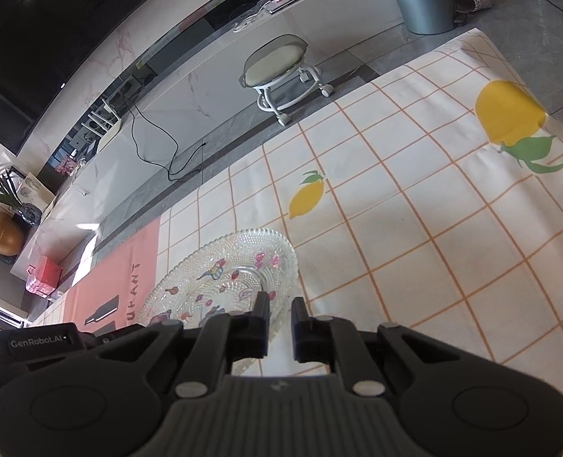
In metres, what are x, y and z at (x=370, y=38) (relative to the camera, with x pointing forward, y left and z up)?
(1.117, -0.395, 0.846)

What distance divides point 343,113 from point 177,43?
1.364 meters

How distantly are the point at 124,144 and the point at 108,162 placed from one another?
153mm

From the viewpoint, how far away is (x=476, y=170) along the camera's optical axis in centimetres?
19.1

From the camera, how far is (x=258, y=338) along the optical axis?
92 millimetres

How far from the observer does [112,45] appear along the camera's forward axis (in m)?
1.109

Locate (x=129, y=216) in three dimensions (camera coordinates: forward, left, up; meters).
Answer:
(1.405, 0.769, 0.063)

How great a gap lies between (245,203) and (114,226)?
4.743 feet

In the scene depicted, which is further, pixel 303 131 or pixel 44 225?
pixel 44 225

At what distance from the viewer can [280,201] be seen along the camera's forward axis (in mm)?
283

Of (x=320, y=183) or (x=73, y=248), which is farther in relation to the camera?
(x=73, y=248)

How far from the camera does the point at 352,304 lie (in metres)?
0.197

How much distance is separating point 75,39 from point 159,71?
0.501 m

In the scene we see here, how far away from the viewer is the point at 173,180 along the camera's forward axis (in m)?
1.316

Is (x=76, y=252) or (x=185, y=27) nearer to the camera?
(x=185, y=27)

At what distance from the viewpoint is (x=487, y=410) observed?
42mm

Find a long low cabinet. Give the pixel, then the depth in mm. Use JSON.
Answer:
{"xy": [205, 76], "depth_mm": 1145}

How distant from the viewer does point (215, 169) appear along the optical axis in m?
1.169
